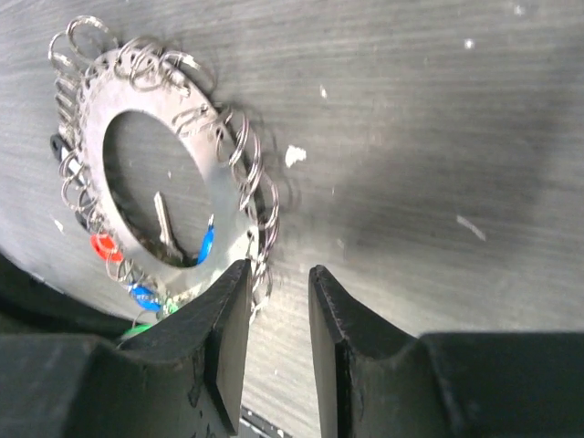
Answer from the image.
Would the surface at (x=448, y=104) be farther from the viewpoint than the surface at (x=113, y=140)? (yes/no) no
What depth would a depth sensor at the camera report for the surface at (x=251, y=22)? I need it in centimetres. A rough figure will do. 13 cm
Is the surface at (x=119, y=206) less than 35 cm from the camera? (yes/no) yes
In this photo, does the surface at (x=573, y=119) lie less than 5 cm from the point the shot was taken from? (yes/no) no
